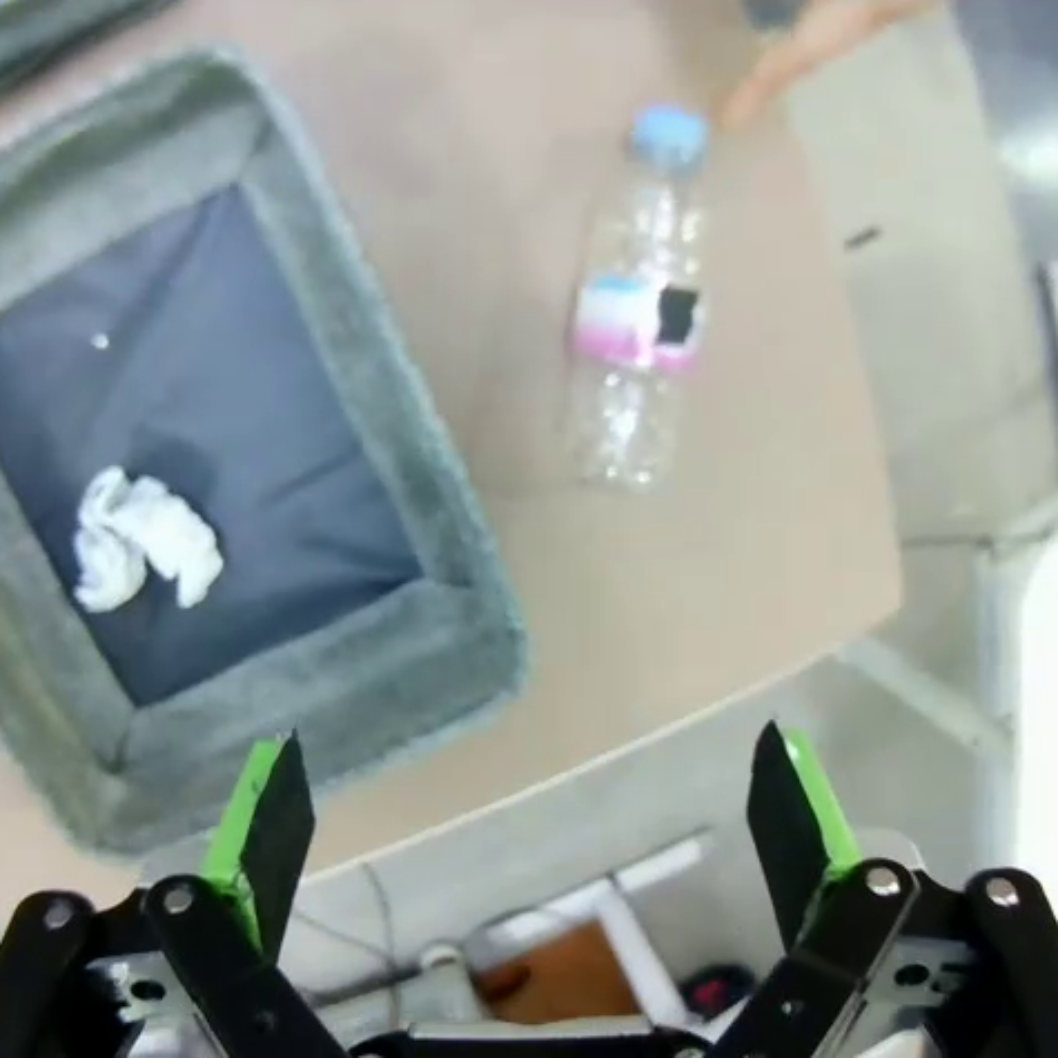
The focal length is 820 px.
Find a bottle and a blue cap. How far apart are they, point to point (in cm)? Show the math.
Bottle: at (640, 310), depth ~ 32.7 cm
Blue cap: at (671, 132), depth ~ 32.2 cm
Difference in the image plane ~ 8.5 cm
Depth difference = 32.7 - 32.2 = 0.5 cm
Distance = sqrt(difference in the image plane**2 + depth difference**2) = sqrt(8.5**2 + 0.5**2) = 8.5 cm
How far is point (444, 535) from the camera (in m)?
0.38
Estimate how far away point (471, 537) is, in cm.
33.0
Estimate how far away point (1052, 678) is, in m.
0.51
